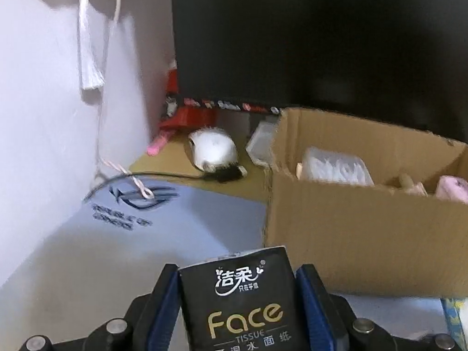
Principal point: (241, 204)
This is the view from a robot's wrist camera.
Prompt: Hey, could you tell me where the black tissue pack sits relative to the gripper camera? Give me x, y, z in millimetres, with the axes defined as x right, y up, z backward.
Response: (1, -40, -100)

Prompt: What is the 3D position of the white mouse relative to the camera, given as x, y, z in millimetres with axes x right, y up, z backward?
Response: (-35, 66, -385)

